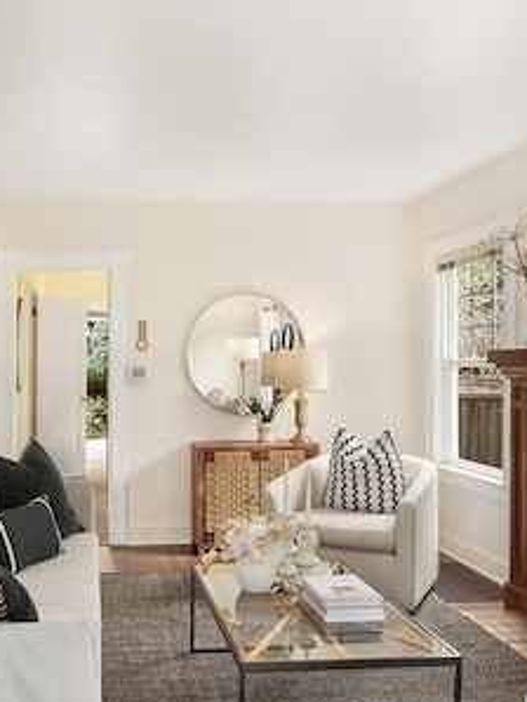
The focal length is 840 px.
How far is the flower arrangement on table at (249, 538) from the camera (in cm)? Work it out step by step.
Edges: (218, 542), (289, 542)
True size ~ 26.4 cm
Size in pixels = 289 - 218 = 71 px
Depth = focal length * true size / size in pixels = 840 * 26.4 / 71 = 312.3 cm
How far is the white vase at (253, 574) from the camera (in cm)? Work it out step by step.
Edges: (235, 577), (277, 577)
True size ~ 15.7 cm
Size in pixels = 277 - 235 = 42 px
Depth = focal length * true size / size in pixels = 840 * 15.7 / 42 = 314.0 cm
